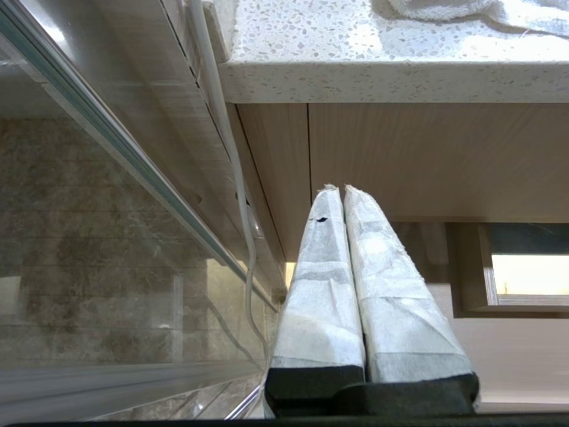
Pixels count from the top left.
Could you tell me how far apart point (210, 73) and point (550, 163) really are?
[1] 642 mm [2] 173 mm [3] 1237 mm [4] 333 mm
4

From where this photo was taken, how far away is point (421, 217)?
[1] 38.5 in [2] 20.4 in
2

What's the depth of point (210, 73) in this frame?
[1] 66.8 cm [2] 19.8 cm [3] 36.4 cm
2

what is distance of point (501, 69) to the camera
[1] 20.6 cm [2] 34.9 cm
1

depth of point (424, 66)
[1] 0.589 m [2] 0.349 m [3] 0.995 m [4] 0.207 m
4

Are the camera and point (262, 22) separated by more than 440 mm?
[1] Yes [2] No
2

